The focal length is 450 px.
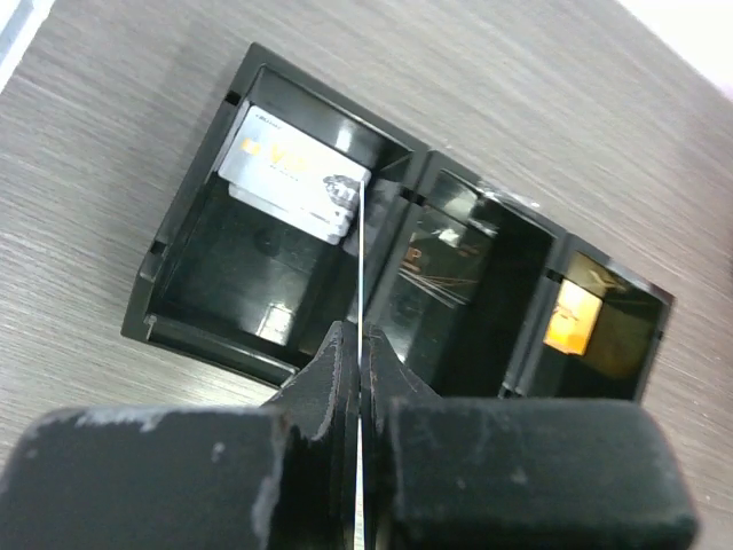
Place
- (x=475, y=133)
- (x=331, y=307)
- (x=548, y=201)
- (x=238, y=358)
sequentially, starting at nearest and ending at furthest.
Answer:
1. (x=238, y=358)
2. (x=331, y=307)
3. (x=475, y=133)
4. (x=548, y=201)

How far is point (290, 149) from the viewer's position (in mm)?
313

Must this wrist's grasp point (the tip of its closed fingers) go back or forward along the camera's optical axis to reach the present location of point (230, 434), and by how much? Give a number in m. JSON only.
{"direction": "back", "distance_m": 0.117}

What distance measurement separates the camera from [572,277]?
38.0cm

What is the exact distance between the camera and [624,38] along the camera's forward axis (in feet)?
1.457

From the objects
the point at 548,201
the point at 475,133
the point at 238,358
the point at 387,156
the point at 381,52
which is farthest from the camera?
the point at 548,201

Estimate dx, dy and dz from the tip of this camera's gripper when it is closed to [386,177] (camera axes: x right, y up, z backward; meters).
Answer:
(0.016, 0.086, -0.153)

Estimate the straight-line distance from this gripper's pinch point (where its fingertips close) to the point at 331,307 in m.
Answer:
0.172

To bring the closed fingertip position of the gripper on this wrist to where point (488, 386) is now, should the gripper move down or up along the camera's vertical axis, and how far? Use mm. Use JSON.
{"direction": "down", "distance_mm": 58}

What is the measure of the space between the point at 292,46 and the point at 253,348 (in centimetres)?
22.0

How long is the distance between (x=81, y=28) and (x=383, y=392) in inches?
12.88

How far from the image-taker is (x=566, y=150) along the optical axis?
0.418 m

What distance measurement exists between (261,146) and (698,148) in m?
0.467

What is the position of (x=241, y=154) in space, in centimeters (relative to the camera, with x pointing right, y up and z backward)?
(-8.5, 8.3, -30.3)

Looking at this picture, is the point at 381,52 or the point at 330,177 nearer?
the point at 330,177

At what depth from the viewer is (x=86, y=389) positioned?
285 mm

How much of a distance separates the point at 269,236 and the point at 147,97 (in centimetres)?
12.1

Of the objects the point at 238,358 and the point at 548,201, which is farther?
the point at 548,201

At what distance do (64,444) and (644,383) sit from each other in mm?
417

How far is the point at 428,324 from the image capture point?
1.202 ft

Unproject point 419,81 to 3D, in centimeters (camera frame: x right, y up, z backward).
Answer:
(4.2, 15.9, -36.5)

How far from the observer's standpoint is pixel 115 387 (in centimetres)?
29.1

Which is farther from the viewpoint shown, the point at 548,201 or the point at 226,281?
the point at 548,201

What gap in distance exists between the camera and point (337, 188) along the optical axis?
32.5 centimetres

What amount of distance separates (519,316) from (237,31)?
11.13 inches

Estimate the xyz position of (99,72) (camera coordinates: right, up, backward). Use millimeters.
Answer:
(-174, 133, -288)

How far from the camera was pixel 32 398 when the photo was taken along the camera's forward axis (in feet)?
0.904
